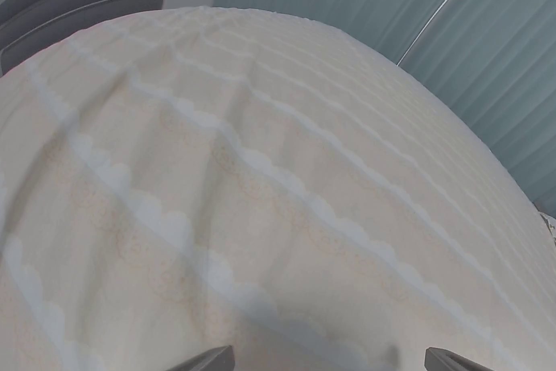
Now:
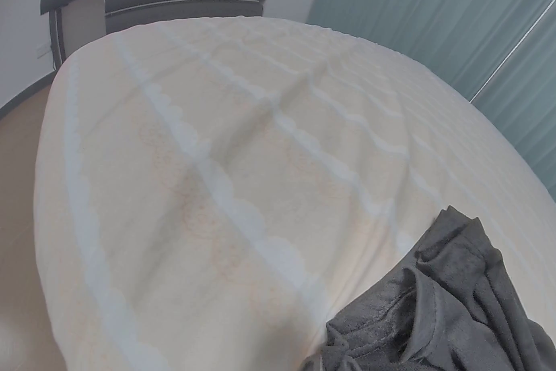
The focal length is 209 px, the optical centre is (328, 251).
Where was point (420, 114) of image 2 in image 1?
[288, 97]
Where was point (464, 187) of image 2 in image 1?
[342, 225]
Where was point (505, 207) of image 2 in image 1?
[431, 219]
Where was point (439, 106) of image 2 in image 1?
[339, 75]
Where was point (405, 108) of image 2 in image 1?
[257, 95]
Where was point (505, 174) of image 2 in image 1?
[436, 152]
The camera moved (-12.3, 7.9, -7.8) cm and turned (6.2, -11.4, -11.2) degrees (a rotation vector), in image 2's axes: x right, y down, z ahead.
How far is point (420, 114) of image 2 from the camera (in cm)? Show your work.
In image 1: (288, 97)
Lens distortion: too large to triangulate
Depth ~ 28.7 cm
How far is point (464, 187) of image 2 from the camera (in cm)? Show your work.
In image 1: (342, 225)
Lens distortion: too large to triangulate
Depth ~ 21.8 cm
